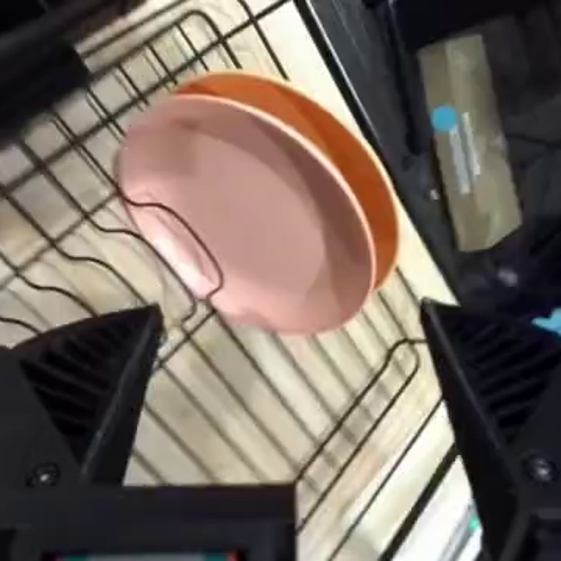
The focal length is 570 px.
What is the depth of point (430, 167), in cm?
195.6
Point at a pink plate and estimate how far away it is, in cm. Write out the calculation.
Pixel: (215, 162)
Edges: (147, 112), (352, 317)
Size in the image = √((352 − 147)² + (317 − 112)²) = 290 px
Physical size ≈ 17.0 cm
Depth = focal length × physical size ÷ size in the image = 570 × 17.0 ÷ 290 = 33.4 cm
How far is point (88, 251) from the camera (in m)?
0.38
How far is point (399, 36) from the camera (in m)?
1.81
